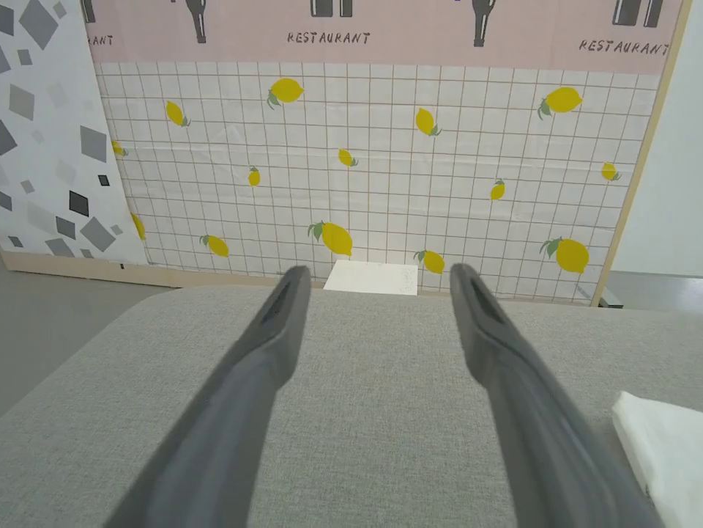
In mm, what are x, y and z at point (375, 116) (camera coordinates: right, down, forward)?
(52, -333, 797)

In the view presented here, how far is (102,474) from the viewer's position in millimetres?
242

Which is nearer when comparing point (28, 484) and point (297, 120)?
point (28, 484)

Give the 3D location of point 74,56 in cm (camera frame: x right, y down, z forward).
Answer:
(-66.0, -49.2, 83.2)

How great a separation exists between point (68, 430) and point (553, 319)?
0.448 metres

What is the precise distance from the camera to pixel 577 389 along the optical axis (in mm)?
288

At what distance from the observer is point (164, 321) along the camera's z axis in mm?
406

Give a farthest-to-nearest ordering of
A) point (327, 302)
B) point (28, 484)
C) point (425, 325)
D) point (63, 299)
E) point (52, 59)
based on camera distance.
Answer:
point (63, 299) > point (52, 59) > point (327, 302) > point (425, 325) > point (28, 484)

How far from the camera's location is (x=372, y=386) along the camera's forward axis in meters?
0.298

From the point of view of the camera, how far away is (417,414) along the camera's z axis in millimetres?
270

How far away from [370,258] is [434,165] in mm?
295

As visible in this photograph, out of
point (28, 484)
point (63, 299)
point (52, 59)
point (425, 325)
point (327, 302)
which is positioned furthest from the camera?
point (63, 299)

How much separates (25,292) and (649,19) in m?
1.767

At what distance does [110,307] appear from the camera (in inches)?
41.79

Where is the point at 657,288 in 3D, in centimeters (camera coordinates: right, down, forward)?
(90.1, 7.3, 101.0)

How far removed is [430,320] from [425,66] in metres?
0.596

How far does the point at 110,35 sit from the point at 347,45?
21.63 inches

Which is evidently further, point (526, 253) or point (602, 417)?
point (526, 253)

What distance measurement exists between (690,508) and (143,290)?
1.249 meters

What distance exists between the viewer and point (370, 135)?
2.683 feet

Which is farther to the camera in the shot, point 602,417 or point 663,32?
point 663,32

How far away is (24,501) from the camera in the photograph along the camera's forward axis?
0.737 feet

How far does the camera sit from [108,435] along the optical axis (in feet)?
0.886
